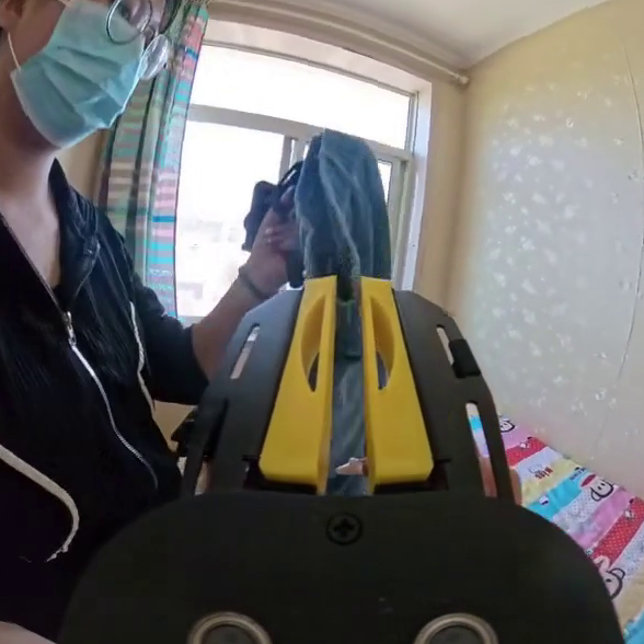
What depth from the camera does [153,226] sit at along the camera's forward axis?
1.36 meters

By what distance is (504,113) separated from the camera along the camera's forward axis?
54.25 inches

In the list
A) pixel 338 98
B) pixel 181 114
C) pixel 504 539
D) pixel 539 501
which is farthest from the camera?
pixel 338 98

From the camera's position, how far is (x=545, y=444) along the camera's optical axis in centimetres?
119.5

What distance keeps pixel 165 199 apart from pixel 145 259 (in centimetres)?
32.3

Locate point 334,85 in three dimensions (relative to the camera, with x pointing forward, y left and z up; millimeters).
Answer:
(1784, -64, 1690)

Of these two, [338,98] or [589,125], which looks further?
[338,98]

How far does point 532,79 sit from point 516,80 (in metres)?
0.14

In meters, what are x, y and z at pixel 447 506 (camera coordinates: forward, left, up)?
(0.048, -0.022, -0.035)

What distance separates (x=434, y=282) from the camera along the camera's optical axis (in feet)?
6.50

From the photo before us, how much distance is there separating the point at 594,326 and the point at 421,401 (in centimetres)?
147.4

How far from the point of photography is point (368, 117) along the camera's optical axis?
6.209 feet

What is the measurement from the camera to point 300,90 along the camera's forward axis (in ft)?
5.69

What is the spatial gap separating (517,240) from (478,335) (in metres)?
0.62

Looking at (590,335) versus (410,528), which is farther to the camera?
(590,335)

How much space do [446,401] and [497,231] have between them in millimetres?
1867

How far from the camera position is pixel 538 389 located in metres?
1.28

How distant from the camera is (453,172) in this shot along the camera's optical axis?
1.84 meters

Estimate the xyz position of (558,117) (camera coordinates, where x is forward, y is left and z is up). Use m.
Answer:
(1.036, -1.208, 1.026)

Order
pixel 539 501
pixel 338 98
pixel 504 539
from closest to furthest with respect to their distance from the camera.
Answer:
pixel 504 539 < pixel 539 501 < pixel 338 98

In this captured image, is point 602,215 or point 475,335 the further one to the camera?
point 475,335

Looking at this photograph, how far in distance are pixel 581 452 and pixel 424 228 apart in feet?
5.24

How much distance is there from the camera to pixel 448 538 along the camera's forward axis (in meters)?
0.04
